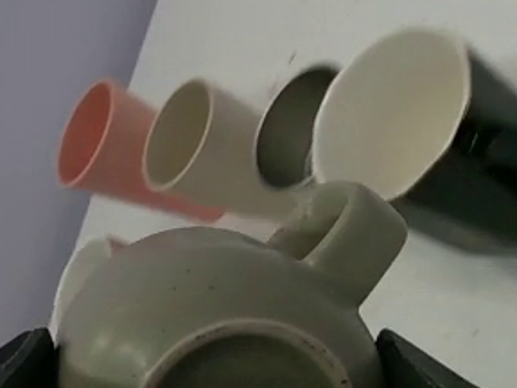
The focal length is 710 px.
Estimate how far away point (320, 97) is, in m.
0.419
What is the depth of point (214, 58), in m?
0.675
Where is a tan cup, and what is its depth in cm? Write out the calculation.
Position in the image: (214, 157)
Endpoints: (212, 205), (239, 100)
Size in pixels = √((239 − 212)² + (205 − 100)²) = 108 px
True size ≈ 6.9 cm
Distance = focal length × true size / size in pixels = 710 × 6.9 / 108 = 45.4 cm
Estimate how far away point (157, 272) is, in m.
0.123
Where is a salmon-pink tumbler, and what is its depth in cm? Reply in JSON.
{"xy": [90, 169], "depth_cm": 50.0}
